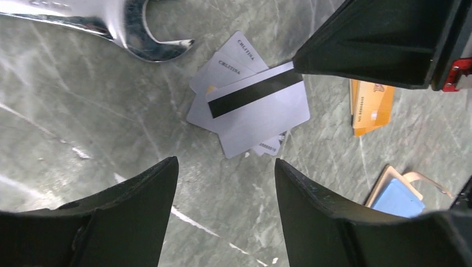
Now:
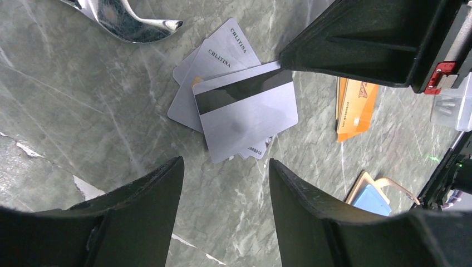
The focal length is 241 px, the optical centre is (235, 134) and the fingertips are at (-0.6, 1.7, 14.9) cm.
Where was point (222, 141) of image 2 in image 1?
[234, 140]
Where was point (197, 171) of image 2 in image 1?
[216, 168]
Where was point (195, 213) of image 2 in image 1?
[216, 206]
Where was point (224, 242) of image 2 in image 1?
[246, 233]
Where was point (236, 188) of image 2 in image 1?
[254, 183]
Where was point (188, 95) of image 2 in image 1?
[204, 101]
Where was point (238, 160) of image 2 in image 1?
[254, 157]
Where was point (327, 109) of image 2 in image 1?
[341, 105]
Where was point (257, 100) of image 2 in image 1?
[266, 101]
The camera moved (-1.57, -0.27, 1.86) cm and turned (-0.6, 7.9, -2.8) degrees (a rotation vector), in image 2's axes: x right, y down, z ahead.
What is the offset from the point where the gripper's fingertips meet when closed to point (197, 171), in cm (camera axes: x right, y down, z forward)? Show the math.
Same point in image 1: (216, 168)
Lens distortion: small
Corrected for the turn = (216, 168) rotated by (0.6, -7.9, 2.8) degrees = (180, 164)
Shift in x = 180 - 197 = -17 px
Pixels from centre = 180 - 235 = -55 px
Depth = (focal length · move right - pixels from centre · move ahead) / shift = (241 · (-1.57) - (-55) · 1.86) / (-17) = (-378.37 - (-102.3)) / (-17) = -276.07 / (-17) = 16.2 cm
Right of the camera = (x - centre x) · depth / focal length = (197 - 235) · 16.2 / 241 = -2.6 cm
Down from the camera = (y - centre y) · depth / focal length = (171 - 134) · 16.2 / 241 = 2.5 cm
Offset = (right, down, depth) - fingertips = (-2.6, 2.5, 16.2) - (-0.6, 1.7, 14.9) = (-2.0, 0.8, 1.3) cm
Would the fingertips close on that exact spot? maybe
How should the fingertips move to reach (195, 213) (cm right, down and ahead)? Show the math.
Same point in image 1: (216, 206)
Lens distortion: small
Corrected for the turn = (216, 206) rotated by (0.6, -7.9, 2.8) degrees = (179, 203)
Shift in x = 179 - 195 = -16 px
Pixels from centre = 179 - 235 = -56 px
Depth = (focal length · move right - pixels from centre · move ahead) / shift = (241 · (-1.57) - (-56) · 1.86) / (-16) = (-378.37 - (-104.16)) / (-16) = -274.21 / (-16) = 17.1 cm
Right of the camera = (x - centre x) · depth / focal length = (195 - 235) · 17.1 / 241 = -2.8 cm
Down from the camera = (y - centre y) · depth / focal length = (213 - 134) · 17.1 / 241 = 5.6 cm
Offset = (right, down, depth) - fingertips = (-2.8, 5.6, 17.1) - (-0.6, 1.7, 14.9) = (-2.2, 3.9, 2.2) cm
Would the fingertips close on that exact spot? no
